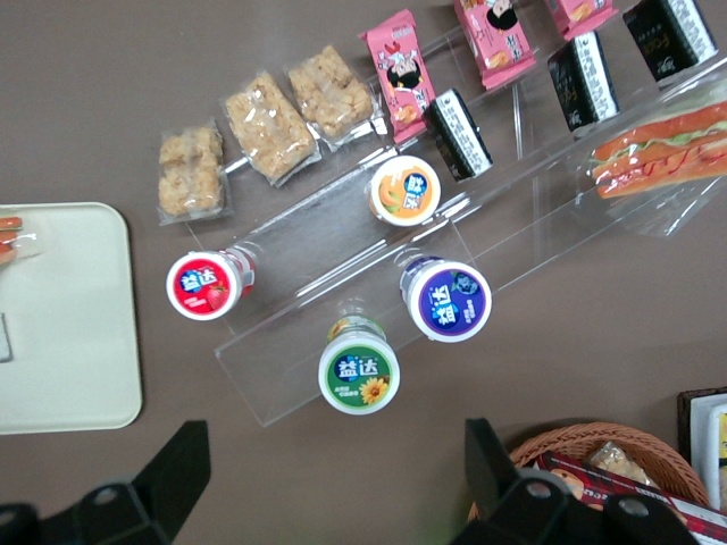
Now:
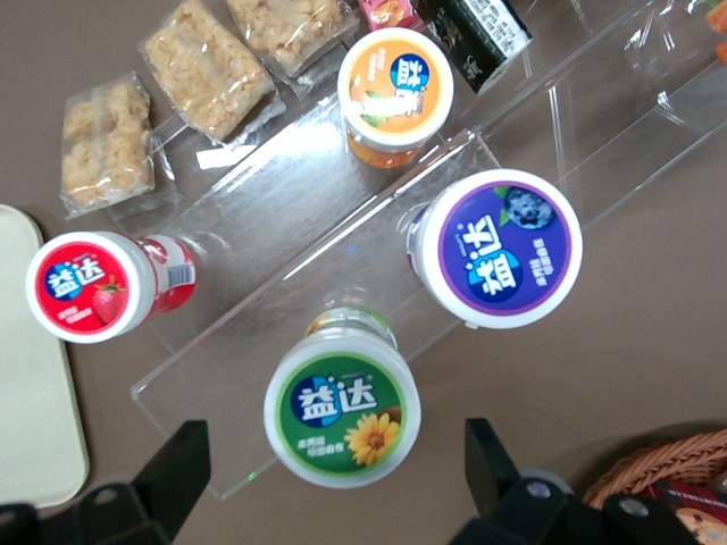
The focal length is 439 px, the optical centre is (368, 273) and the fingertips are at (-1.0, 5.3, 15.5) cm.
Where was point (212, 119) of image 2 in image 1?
[272, 167]
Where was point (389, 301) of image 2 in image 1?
[378, 309]
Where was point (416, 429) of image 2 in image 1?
[396, 388]
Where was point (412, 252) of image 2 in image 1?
[404, 289]
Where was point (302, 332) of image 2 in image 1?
[330, 326]
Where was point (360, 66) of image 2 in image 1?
[387, 177]
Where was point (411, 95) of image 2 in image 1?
[415, 197]
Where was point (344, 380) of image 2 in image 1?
[363, 359]
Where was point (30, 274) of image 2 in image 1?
[171, 273]
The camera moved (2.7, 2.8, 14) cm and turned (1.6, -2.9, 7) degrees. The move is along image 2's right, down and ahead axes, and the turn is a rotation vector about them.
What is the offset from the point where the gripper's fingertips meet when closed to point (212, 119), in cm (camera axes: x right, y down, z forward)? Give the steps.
In image 1: (272, 167)
Lens distortion: small
Without the rotation = (272, 167) rotated by (-1.6, 2.9, -7) degrees = (284, 192)
Disparity in y = 192 - 119 = 73 px
Pixels from centre = 192 - 273 = -81 px
Depth = (focal length × move down - pixels from centre × move ahead) / disparity = (439 × 2.8 - (-81) × 14) / 73 = (1229.2 - (-1134)) / 73 = 2363.2 / 73 = 32.4 cm
Right of the camera = (x - centre x) × depth / focal length = (212 - 368) × 32.4 / 439 = -11.5 cm
Down from the camera = (y - centre y) × depth / focal length = (119 - 273) × 32.4 / 439 = -11.4 cm
From the fingertips = (right, down, depth) - fingertips = (-11.5, -11.4, 32.4) - (-1.0, 5.3, 15.5) = (-10.5, -16.7, 16.9) cm
Between the fingers? no
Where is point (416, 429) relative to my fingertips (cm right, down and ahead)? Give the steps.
In image 1: (396, 388)
Lens distortion: small
Without the rotation = (396, 388) rotated by (-1.6, 2.9, -7) degrees = (433, 396)
Disparity in y = 396 - 429 = -33 px
Pixels from centre = 396 - 273 = 123 px
Depth = (focal length × move down - pixels from centre × move ahead) / disparity = (439 × 2.8 - 123 × 14) / (-33) = (1229.2 - 1722) / (-33) = -492.8 / (-33) = 14.9 cm
Right of the camera = (x - centre x) × depth / focal length = (416 - 368) × 14.9 / 439 = 1.6 cm
Down from the camera = (y - centre y) × depth / focal length = (429 - 273) × 14.9 / 439 = 5.3 cm
From the fingertips = (right, down, depth) - fingertips = (1.6, 5.3, 14.9) - (-1.0, 5.3, 15.5) = (2.6, 0.0, -0.6) cm
Between the fingers? maybe
